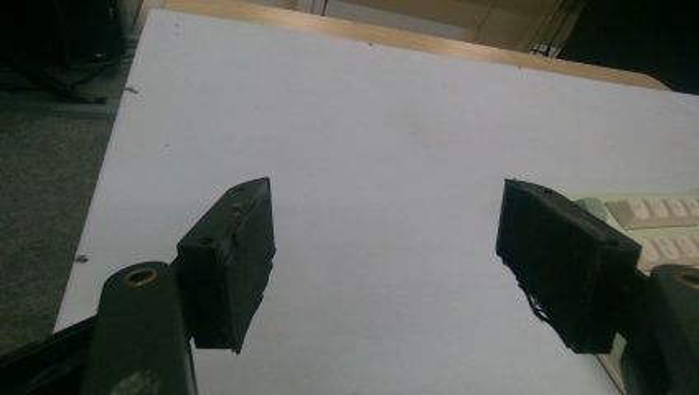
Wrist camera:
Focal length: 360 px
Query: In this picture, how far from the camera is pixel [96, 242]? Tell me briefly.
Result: Its depth is about 15.1 centimeters.
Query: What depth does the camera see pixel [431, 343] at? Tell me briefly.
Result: 16.1 centimeters from the camera.
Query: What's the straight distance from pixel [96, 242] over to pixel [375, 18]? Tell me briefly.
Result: It's about 160.8 centimeters.
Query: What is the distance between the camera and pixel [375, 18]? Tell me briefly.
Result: The depth is 153.4 centimeters.
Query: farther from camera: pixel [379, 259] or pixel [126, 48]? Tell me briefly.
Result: pixel [126, 48]
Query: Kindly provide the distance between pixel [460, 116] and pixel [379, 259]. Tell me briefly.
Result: The distance is about 18.4 centimeters.
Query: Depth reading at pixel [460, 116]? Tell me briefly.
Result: 31.4 centimeters.
